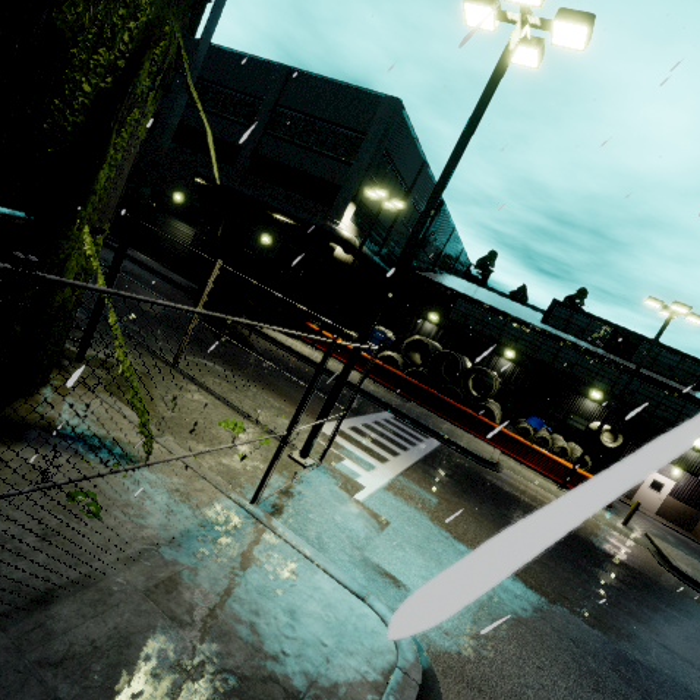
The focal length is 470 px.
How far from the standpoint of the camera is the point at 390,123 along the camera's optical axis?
2826 centimetres

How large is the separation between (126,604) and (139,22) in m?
6.31

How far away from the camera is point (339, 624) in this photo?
18.4 feet

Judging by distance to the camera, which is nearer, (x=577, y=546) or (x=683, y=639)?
(x=683, y=639)

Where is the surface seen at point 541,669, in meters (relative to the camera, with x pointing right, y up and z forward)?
(3.02, -5.12, 7.44)

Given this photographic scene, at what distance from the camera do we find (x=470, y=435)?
1006 inches

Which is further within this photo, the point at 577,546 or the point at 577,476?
the point at 577,476

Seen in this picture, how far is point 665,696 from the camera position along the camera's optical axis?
28.5ft

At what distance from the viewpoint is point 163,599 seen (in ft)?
15.0

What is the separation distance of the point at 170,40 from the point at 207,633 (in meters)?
7.83

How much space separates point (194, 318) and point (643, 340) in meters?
32.7

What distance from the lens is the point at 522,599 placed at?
378 inches

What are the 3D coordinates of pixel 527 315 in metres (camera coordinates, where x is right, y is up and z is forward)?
(13.74, 2.51, 38.09)

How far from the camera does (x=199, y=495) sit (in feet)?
22.3

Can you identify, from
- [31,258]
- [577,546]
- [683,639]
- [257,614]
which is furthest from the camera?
[577,546]

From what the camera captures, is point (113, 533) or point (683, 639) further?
point (683, 639)

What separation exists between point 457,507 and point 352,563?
6.74m

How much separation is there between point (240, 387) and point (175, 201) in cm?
2516

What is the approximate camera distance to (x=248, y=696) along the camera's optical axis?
13.2 feet

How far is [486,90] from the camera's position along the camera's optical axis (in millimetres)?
9693

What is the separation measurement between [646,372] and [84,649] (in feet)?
117

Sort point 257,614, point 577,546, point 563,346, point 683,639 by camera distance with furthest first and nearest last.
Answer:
point 563,346 → point 577,546 → point 683,639 → point 257,614

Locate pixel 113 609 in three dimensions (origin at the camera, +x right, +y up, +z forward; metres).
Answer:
(-2.26, -2.49, 4.17)
